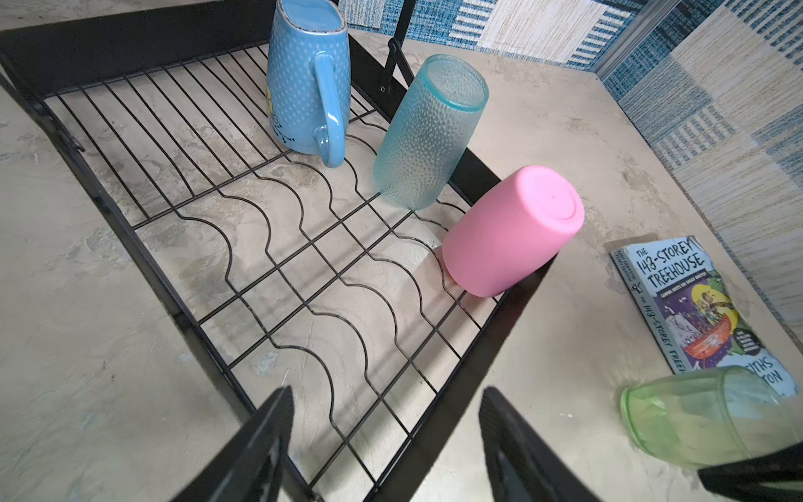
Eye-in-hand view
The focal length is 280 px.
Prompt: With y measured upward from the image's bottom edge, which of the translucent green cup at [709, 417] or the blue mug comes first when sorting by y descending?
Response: the blue mug

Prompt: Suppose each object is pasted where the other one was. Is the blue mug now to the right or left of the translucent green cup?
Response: right

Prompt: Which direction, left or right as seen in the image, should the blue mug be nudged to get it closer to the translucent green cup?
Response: right

